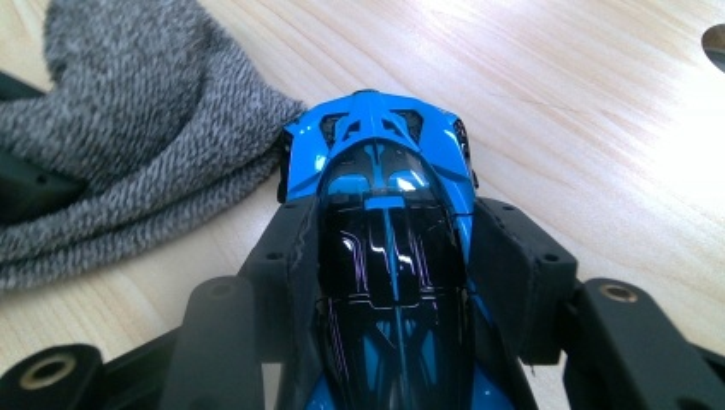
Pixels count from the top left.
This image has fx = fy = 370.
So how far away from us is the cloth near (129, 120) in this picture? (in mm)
Approx. 115 mm
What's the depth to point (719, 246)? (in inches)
Approx. 5.5 in
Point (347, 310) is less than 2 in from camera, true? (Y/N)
N
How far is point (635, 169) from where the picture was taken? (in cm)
Approx. 15.6 cm
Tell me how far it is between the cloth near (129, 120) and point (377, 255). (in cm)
Approx. 9.0 cm
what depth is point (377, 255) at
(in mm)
Approx. 85 mm
